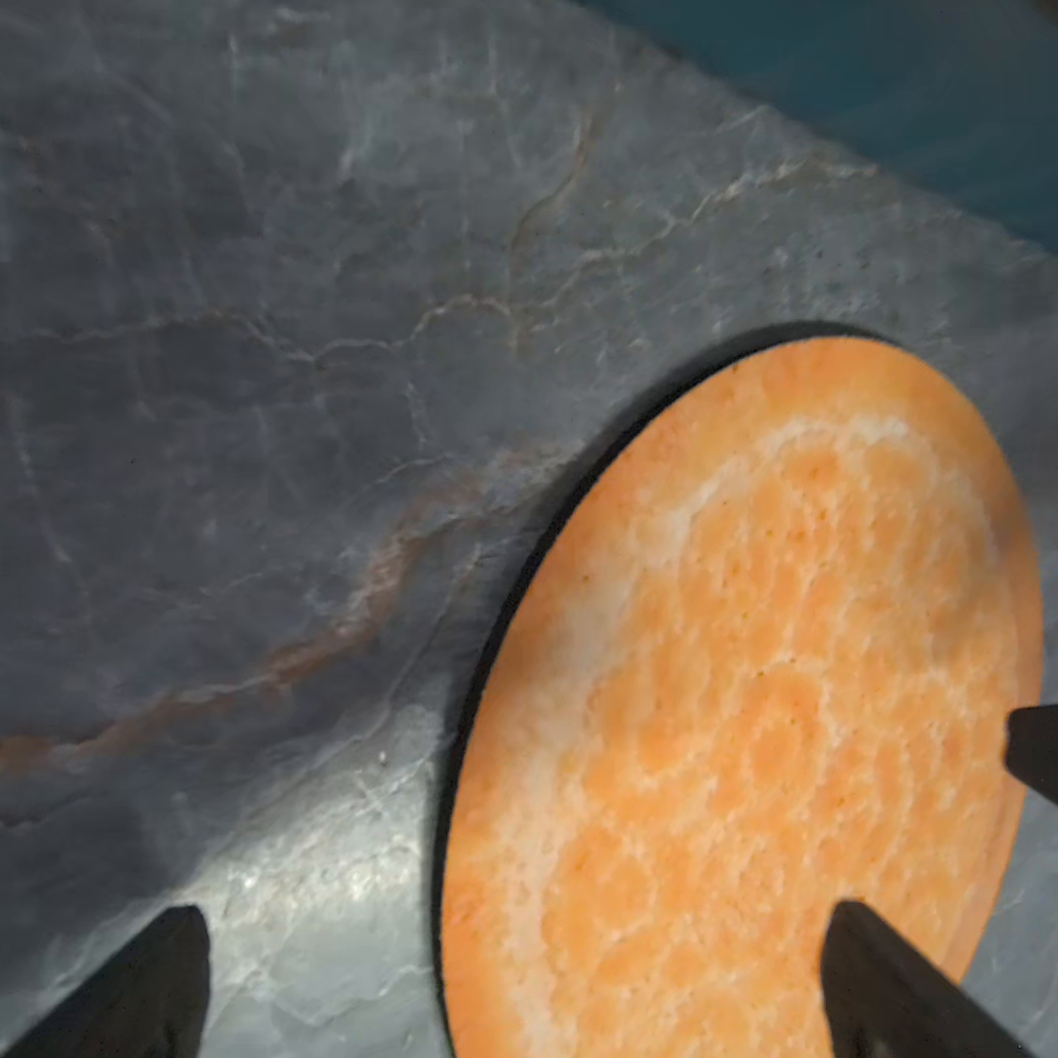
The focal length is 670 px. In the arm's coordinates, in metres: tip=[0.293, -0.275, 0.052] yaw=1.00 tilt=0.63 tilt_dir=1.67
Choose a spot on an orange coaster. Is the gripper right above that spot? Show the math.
Orange coaster: pixel (765, 666)
Spot straight below the gripper: (402, 838)
Error right in the picture ≈ 0.087 m
Error up in the picture ≈ 0.022 m
Picture right, in the arm's axes = (cos(yaw), sin(yaw)) = (cos(1.00), sin(1.00)) = (0.540, 0.841)
Picture up, in the arm's axes = (-sin(yaw), cos(yaw)) = (-0.841, 0.540)
Move = error right × picture right + error up × picture up = 0.087 × (0.540, 0.841) + 0.022 × (-0.841, 0.540) = (0.028, 0.085) m
Target = tip + move = (0.293, -0.275) + (0.028, 0.085) = (0.321, -0.190) m
Length of the move = √(0.028² + 0.085²) = 0.089 m
Lined up (within 0.02 m)? 0.089 ≥ 0.02, so no
